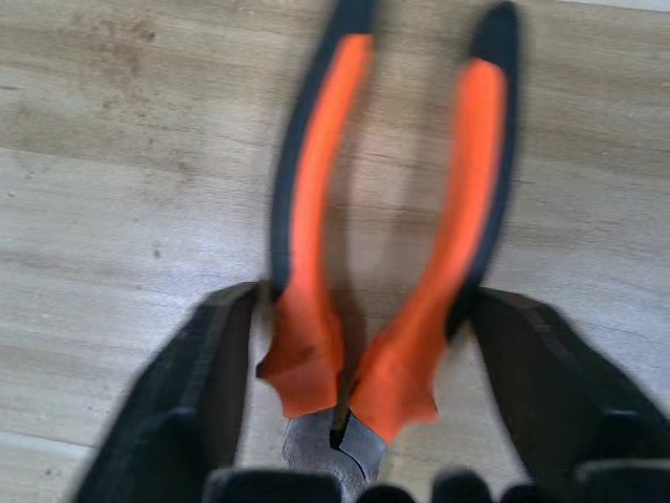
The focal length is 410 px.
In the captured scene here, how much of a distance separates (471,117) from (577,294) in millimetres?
53

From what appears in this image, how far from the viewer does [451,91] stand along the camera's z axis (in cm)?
10.3

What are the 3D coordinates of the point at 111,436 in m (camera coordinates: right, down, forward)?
(-0.031, 0.027, 0.058)

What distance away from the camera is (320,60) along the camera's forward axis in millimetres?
92

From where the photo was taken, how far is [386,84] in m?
0.104

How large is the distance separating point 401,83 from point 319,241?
0.045 m

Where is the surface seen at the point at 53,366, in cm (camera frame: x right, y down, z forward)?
(-7.9, 3.3, 11.6)

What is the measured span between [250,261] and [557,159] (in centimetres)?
8.2

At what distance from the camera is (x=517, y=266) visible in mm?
104

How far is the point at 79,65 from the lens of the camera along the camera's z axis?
0.361ft

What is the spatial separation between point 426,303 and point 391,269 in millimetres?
16

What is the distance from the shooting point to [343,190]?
0.106 m

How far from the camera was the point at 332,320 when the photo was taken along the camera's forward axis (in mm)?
98

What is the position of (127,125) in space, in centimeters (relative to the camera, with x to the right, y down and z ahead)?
(-5.5, -3.4, 11.0)

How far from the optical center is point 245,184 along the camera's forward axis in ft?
0.358

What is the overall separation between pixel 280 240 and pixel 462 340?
56 mm

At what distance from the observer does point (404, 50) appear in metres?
0.103

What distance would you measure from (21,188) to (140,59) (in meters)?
0.048
